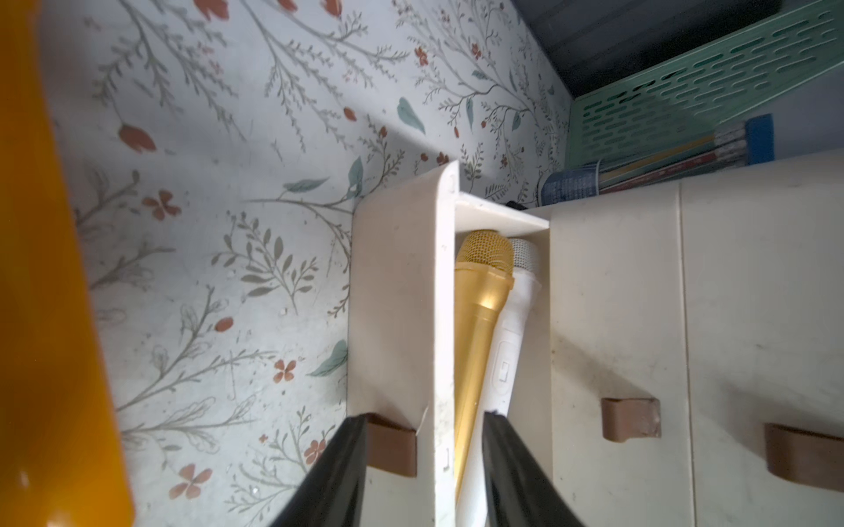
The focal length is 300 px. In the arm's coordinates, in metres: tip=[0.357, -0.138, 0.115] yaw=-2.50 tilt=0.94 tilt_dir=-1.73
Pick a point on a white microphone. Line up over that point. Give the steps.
White microphone: at (511, 327)
Going straight down, the gripper lands at: (298, 377)
Gap right in the image ≈ 0.151 m
Gap up in the image ≈ 0.020 m
Image right, in the arm's axes = (cos(yaw), sin(yaw)) = (cos(-2.50), sin(-2.50)) = (-0.801, -0.598)
Image up, in the arm's axes = (-sin(yaw), cos(yaw)) = (0.598, -0.801)
Move = gap right × image right + gap up × image up = 0.151 × (-0.801, -0.598) + 0.020 × (0.598, -0.801) = (-0.109, -0.106) m
New position = tip + move = (0.357, -0.138) + (-0.109, -0.106) = (0.248, -0.244) m
Length of the move = √((-0.109)² + (-0.106)²) = 0.152 m
Lined up before the move (within 0.02 m)? 0.152 ≥ 0.02, so no
